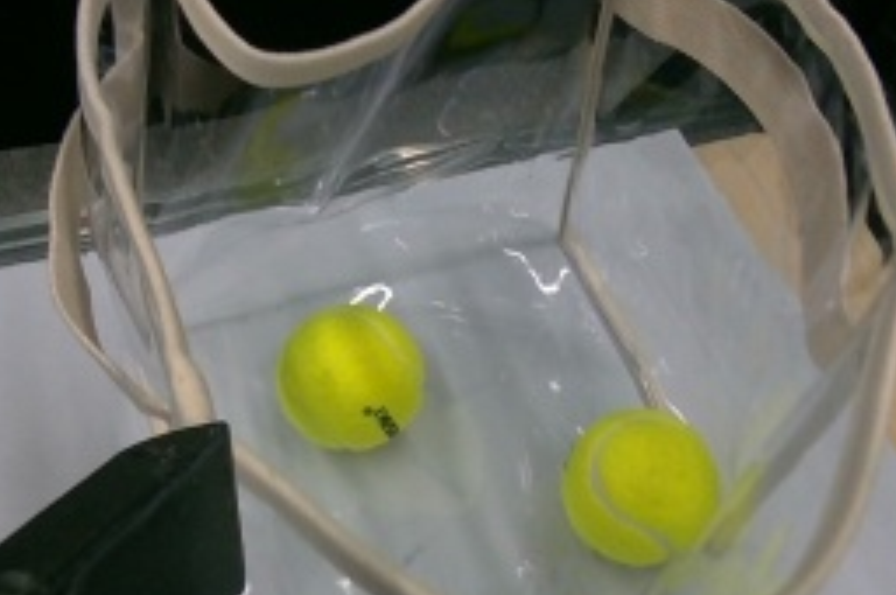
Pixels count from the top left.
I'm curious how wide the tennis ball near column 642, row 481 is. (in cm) Roughly 5.9 cm.
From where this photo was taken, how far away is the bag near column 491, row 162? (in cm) Roughly 46.6 cm.
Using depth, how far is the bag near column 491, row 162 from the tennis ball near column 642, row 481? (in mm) Roughly 251 mm.
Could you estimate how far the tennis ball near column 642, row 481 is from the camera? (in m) Roughly 0.303 m.
